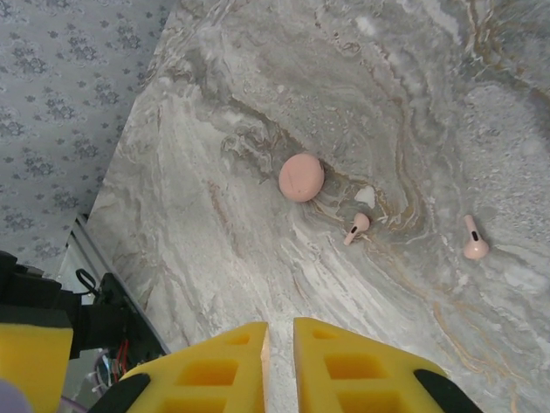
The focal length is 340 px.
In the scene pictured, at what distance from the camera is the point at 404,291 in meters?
0.28

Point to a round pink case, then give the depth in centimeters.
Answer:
[302,177], 33.7 centimeters

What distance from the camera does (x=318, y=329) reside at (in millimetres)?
83

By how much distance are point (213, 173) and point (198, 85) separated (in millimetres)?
158

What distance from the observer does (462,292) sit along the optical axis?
25.0 cm

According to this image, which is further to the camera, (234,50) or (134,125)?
(134,125)

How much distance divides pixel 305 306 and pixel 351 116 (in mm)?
192

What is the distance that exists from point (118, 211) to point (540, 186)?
1.961 ft

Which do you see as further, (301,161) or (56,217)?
(56,217)

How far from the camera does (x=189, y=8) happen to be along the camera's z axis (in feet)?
1.91

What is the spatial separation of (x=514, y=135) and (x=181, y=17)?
563 millimetres

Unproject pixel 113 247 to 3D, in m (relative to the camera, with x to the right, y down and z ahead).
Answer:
(-0.282, 0.072, 0.597)

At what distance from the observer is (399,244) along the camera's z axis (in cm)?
28.5

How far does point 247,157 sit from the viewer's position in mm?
423

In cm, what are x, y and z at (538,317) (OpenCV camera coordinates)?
(17.2, 7.3, 22.0)

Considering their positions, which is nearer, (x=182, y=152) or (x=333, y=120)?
(x=333, y=120)

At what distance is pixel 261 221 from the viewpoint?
0.39 m

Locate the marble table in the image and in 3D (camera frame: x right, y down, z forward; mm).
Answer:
[215,127], at (-83, -109, 475)

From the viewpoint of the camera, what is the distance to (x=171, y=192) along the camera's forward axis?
513 mm
